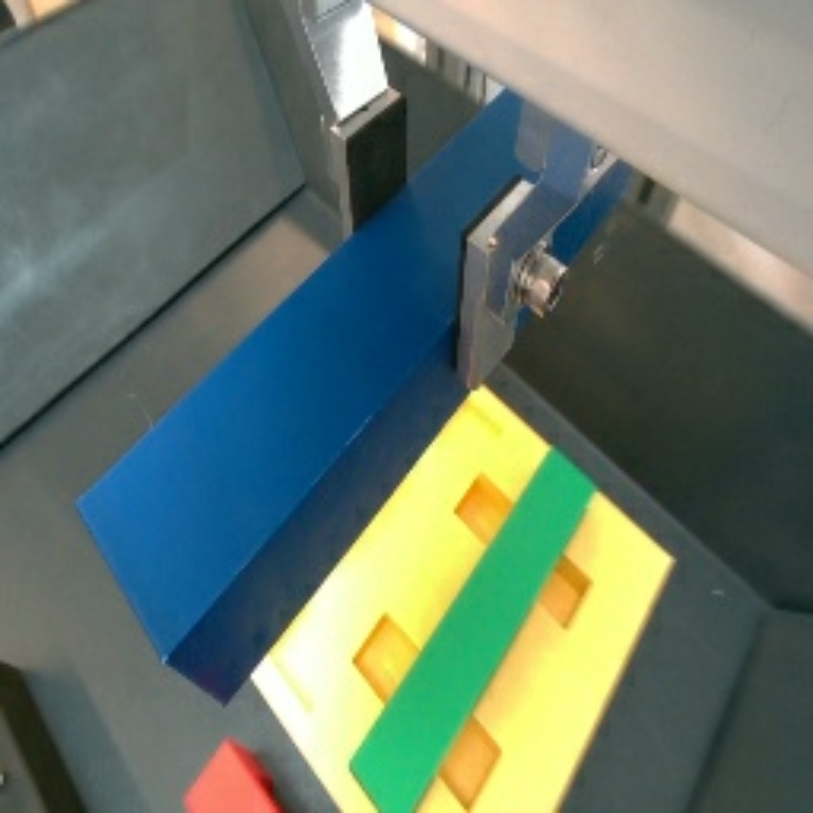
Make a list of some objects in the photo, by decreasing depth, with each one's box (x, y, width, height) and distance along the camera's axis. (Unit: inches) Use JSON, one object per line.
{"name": "yellow board", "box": [254, 391, 419, 422], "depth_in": 12.4}
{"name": "green bar", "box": [349, 451, 245, 362], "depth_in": 10.7}

